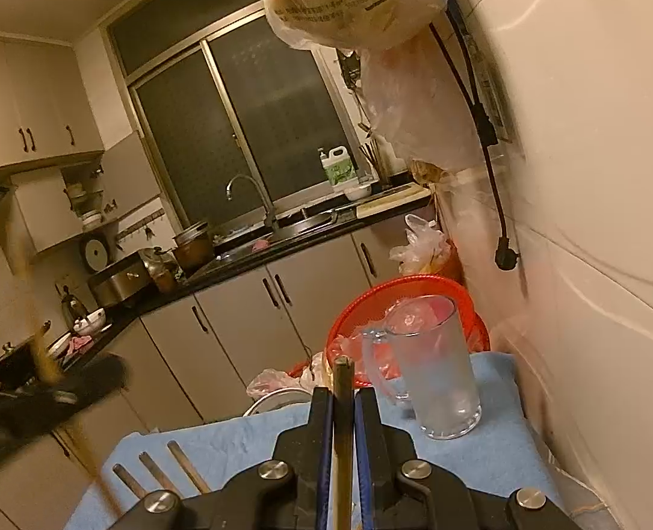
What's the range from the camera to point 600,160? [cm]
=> Somewhere near 23.4 centimetres.
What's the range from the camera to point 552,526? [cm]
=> Somewhere near 5.0 centimetres.
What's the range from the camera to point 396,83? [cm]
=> Somewhere near 51.9 centimetres.
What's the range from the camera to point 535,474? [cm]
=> Somewhere near 27.4 centimetres.
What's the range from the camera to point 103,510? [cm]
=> Somewhere near 41.8 centimetres.
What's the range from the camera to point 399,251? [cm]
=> Somewhere near 125.0 centimetres.
